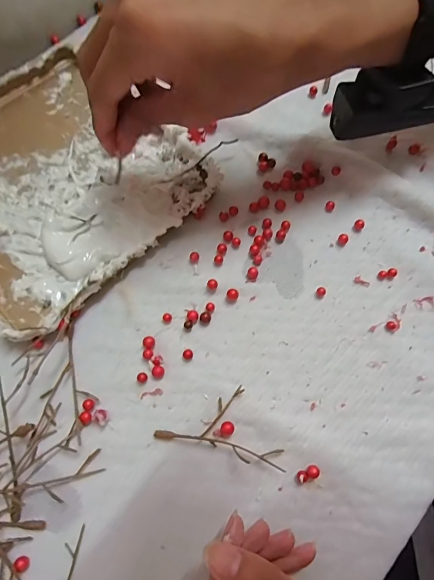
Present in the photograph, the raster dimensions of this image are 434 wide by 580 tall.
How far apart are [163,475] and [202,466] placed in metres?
0.025

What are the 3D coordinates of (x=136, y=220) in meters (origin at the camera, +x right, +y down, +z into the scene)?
(-0.058, -0.050, 0.262)

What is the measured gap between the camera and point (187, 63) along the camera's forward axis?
6.68 inches

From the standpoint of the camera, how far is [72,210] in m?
0.269

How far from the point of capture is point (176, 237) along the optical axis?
0.888 ft

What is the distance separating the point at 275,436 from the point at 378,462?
6.7 centimetres

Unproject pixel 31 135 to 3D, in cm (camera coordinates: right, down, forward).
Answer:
(-14.9, -12.4, 30.2)

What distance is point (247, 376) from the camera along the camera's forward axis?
237 mm

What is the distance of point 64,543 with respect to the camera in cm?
20.7

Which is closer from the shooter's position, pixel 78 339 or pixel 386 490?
pixel 386 490

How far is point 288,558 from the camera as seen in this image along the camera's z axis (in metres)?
0.187

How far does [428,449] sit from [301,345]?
0.104 m

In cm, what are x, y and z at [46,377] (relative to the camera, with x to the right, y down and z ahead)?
(-11.5, 6.0, 24.2)

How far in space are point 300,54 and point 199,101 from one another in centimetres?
5.6

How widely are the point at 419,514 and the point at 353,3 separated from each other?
0.286m

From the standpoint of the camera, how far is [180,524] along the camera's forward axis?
210mm

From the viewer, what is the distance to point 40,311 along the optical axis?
0.828ft

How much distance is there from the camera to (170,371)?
0.239m

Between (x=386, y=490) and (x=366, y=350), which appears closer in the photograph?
(x=386, y=490)

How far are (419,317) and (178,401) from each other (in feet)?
0.593

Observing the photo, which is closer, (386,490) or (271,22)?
(271,22)
